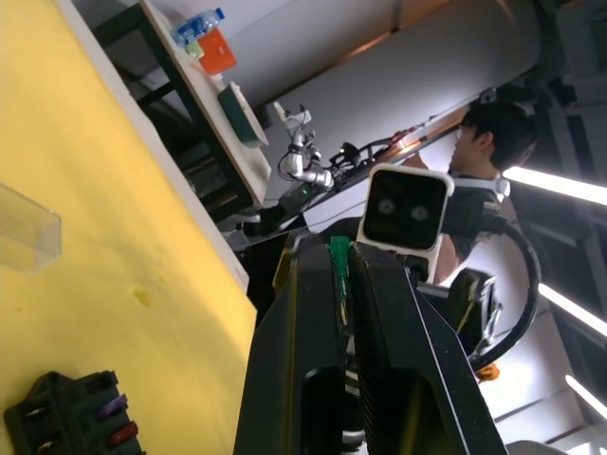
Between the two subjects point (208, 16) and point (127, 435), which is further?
point (208, 16)

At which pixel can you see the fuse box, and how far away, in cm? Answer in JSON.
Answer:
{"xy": [65, 418], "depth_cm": 17.6}

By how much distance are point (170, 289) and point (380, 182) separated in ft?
0.88

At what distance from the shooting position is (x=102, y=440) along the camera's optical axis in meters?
0.18

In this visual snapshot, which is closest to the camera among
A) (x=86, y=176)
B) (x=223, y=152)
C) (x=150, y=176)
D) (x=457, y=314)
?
(x=457, y=314)

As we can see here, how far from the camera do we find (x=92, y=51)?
553 mm

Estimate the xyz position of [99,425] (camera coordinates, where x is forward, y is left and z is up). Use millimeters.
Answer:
(185, 102, -101)

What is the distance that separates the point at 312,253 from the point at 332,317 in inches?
0.82

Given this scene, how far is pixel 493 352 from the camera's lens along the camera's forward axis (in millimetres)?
180

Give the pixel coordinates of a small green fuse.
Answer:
(339, 260)

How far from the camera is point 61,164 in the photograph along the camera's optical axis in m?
0.32

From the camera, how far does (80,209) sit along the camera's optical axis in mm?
312

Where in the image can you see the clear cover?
(27, 228)

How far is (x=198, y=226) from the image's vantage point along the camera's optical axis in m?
0.58

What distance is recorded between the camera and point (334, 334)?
0.207ft

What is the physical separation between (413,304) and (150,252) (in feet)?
1.21

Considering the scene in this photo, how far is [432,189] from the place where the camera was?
0.21 meters

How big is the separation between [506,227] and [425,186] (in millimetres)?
53

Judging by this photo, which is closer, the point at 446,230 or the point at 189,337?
the point at 446,230

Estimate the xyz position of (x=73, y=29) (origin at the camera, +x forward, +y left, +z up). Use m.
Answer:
(0.536, 0.331, 0.281)
